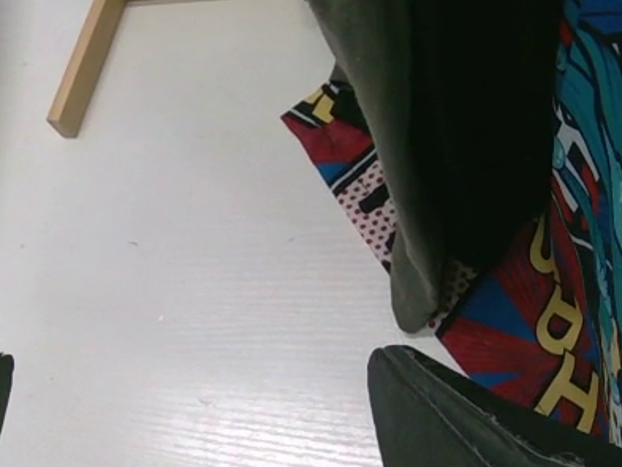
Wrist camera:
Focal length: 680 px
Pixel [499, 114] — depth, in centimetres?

27.2

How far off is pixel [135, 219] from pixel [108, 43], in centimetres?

16.5

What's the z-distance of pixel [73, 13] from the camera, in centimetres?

55.8

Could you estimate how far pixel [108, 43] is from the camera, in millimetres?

526

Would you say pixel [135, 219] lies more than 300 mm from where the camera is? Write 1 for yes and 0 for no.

1

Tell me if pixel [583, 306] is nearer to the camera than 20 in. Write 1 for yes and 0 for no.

1

